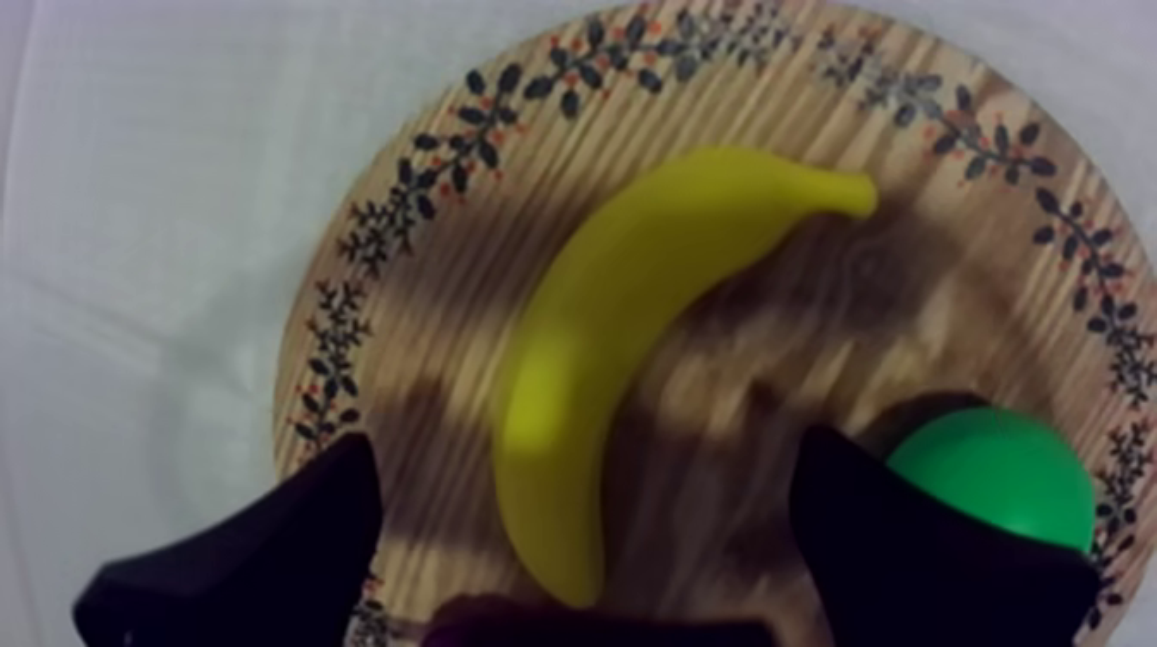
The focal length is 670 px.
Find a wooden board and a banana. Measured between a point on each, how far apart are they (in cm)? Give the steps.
Wooden board: at (431, 154), depth ≈ 19.5 cm
Banana: at (639, 327), depth ≈ 17.6 cm
Difference across the image ≈ 8.1 cm
Depth difference = 19.5 - 17.6 = 1.9 cm
Total distance = √(difference across the image² + depth difference²) = √(8.1² + 1.9²) = 8.3 cm
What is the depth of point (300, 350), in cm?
21.1
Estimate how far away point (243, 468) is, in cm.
23.8
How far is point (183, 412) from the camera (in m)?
0.239
